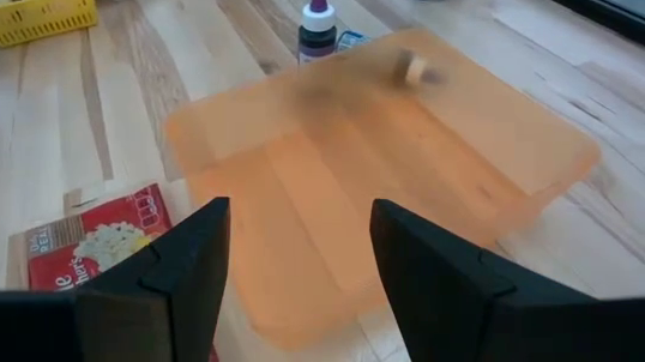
Aligning with the purple-capped bottle near (317, 28). Lateral correction? Vertical correction? No need to be exact.
I'd say 3cm to the right and 4cm up.
How far does the TCP still need to travel forward to reach the level of the purple-capped bottle near (317, 28)? No need to be exact.
26cm or so.
